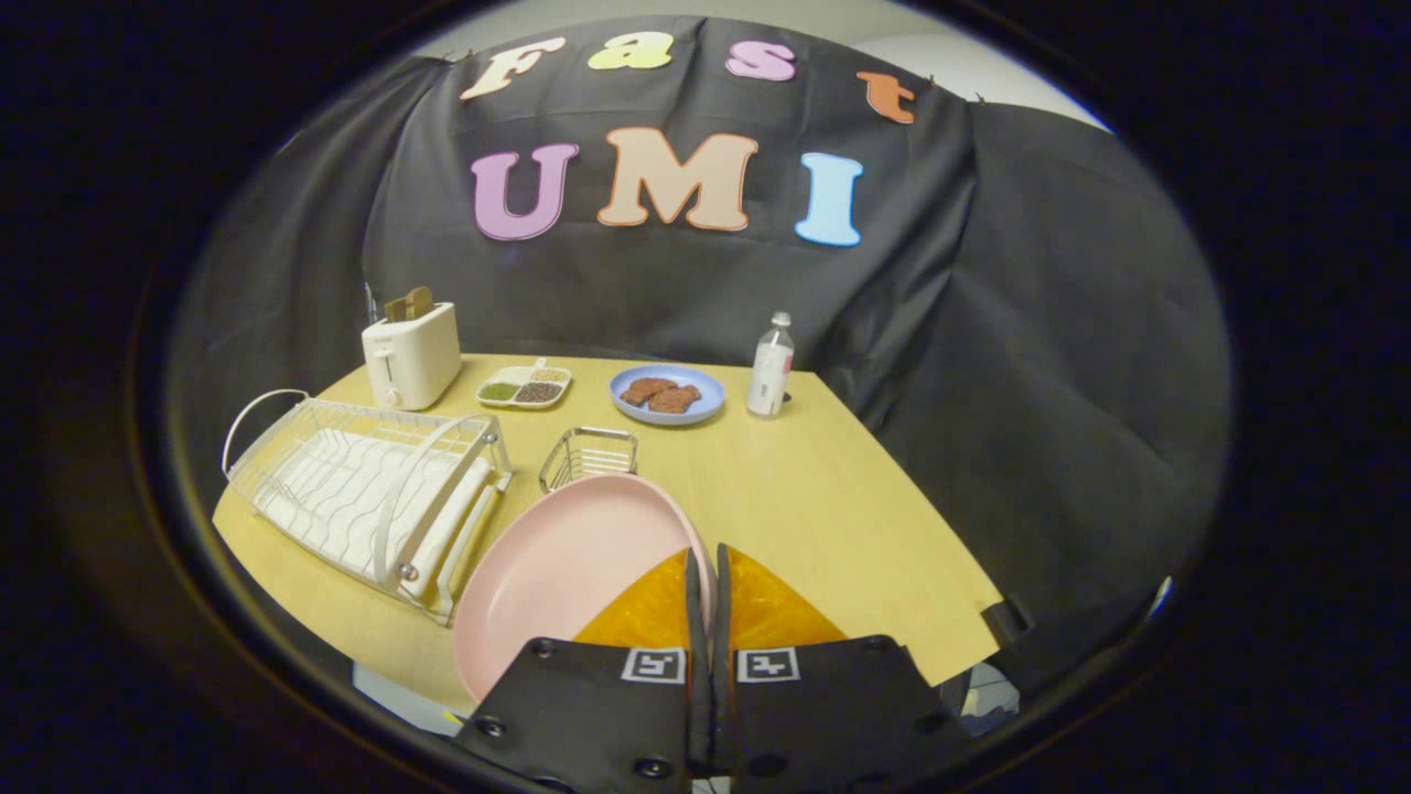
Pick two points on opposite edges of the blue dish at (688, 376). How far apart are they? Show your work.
Actual span ≈ 20.5 cm
Opposite edges: (610, 395), (724, 395)
Span in pixels = 724 - 610 = 114 px
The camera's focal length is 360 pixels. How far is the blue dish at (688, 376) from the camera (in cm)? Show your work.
Depth = focal length · actual span / span in pixels = 360 · 20.5 / 114 = 64.7 cm
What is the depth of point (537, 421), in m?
0.534
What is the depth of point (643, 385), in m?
0.652
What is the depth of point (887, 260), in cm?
76.9
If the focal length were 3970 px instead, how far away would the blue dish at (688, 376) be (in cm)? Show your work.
Depth = focal length · actual span / span in pixels = 3970 · 20.5 / 114 = 713.9 cm
